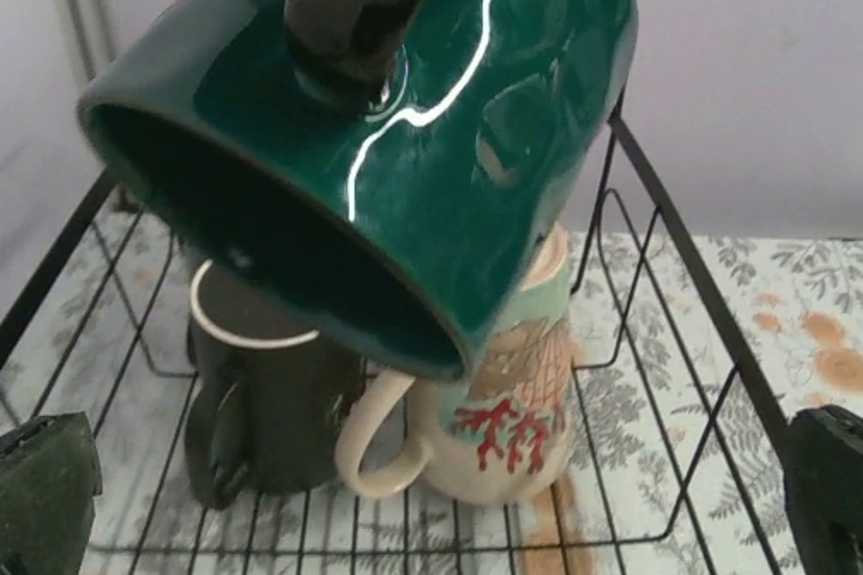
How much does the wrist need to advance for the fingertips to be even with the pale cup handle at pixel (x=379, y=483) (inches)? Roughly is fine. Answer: 8
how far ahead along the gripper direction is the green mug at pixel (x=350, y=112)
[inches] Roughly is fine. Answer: 1
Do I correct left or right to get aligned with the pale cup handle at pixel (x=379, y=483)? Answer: left
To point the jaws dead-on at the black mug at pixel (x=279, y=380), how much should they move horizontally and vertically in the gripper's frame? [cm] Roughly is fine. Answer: left by 7, down by 16
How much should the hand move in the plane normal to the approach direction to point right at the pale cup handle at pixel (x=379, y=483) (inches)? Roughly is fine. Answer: left by 1, down by 9
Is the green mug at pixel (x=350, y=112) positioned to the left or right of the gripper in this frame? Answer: left
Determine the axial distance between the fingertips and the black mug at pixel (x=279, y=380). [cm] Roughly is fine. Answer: 20
